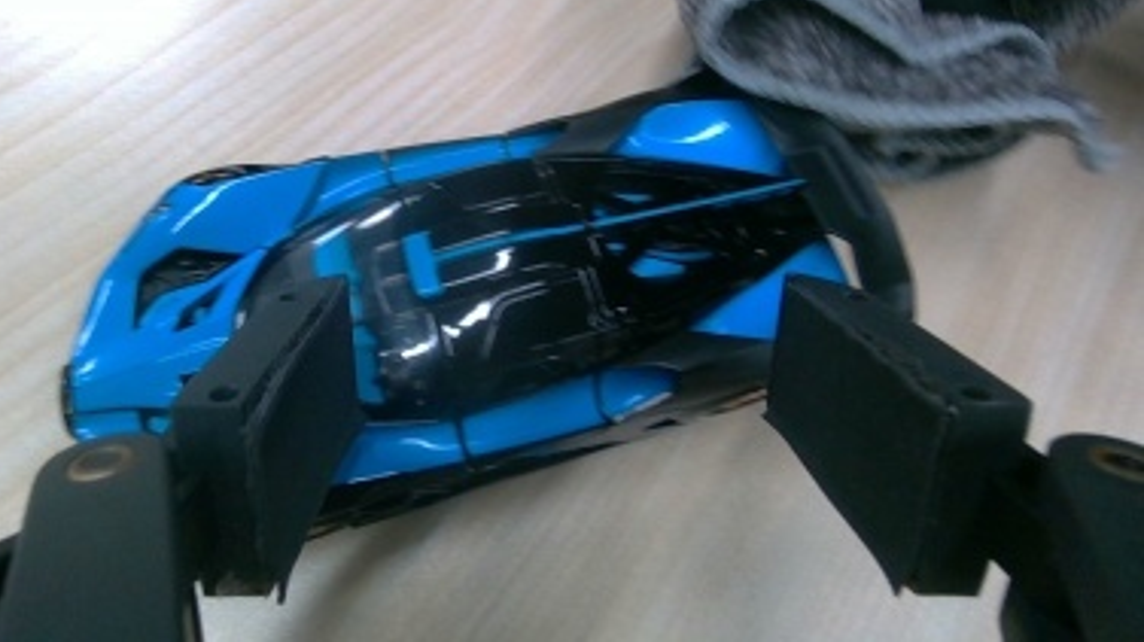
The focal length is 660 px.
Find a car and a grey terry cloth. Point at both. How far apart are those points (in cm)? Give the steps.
Car: at (564, 254), depth ≈ 11.7 cm
Grey terry cloth: at (935, 83), depth ≈ 13.3 cm
Gap in the image plane ≈ 8.5 cm
Depth gap = 13.3 − 11.7 = 1.6 cm
Straight-line distance = √(gap in the image plane² + depth gap²) = √(8.5² + 1.6²) = 8.6 cm
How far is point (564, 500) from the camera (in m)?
0.13
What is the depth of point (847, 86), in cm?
13.0
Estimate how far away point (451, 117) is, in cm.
16.7
